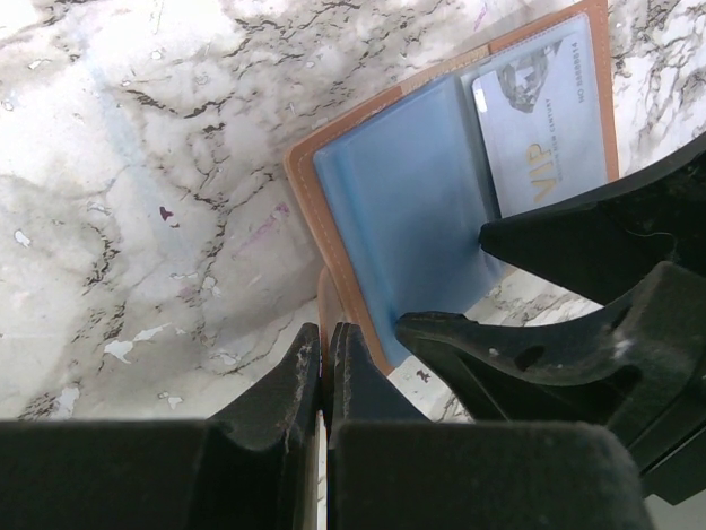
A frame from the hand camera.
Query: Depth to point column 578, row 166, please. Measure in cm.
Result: around 22.9 cm
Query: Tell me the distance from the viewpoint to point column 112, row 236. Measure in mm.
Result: around 149 mm
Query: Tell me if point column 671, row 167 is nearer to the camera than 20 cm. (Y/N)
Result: Y
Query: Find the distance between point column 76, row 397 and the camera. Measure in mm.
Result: around 154 mm
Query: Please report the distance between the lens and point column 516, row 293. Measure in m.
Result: around 0.247 m
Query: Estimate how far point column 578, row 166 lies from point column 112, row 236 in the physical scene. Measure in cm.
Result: around 20.0 cm
